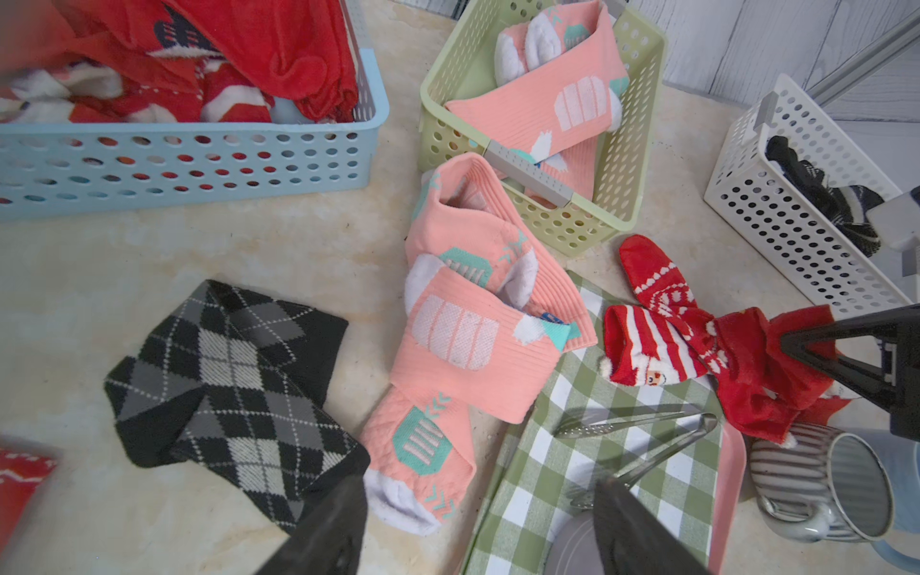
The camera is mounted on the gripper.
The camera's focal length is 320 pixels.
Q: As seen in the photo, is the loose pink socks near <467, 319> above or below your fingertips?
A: above
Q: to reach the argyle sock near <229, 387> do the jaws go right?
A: nope
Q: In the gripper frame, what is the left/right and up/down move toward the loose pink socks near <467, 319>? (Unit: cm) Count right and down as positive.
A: -0.2, 2.3
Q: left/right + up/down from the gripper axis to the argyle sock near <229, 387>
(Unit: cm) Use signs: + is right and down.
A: -16.2, 5.7
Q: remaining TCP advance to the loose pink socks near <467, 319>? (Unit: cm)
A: 13.4
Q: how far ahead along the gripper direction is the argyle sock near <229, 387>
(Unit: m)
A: 0.107
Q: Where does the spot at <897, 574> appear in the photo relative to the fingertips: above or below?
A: below
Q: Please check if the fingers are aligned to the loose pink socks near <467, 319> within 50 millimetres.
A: yep
